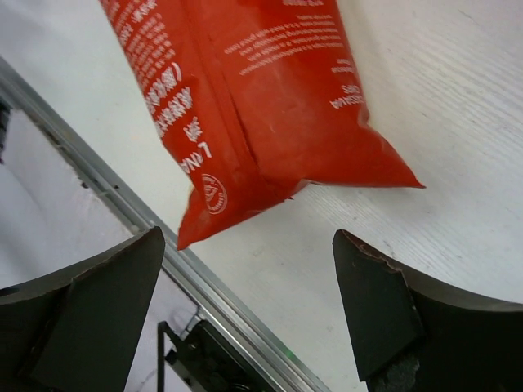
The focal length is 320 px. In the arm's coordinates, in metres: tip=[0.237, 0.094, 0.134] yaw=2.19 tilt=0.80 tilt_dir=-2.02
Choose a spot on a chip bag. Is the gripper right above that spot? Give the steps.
Chip bag: pixel (249, 82)
Going straight down, the gripper lands at: (321, 193)
Gap right in the picture ≈ -0.017 m
Gap up in the picture ≈ 0.073 m
Picture right, in the arm's axes = (cos(yaw), sin(yaw)) = (cos(2.19), sin(2.19)) = (-0.580, 0.814)
Picture up, in the arm's axes = (-sin(yaw), cos(yaw)) = (-0.814, -0.580)
Move = gap right × picture right + gap up × picture up = -0.017 × (-0.580, 0.814) + 0.073 × (-0.814, -0.580) = (-0.050, -0.056) m
New position = tip + move = (0.237, 0.094) + (-0.050, -0.056) = (0.187, 0.038) m
Length of the move = √((-0.050)² + (-0.056)²) = 0.075 m
Lined up (within 0.02 m)? 0.075 ≥ 0.02, so no
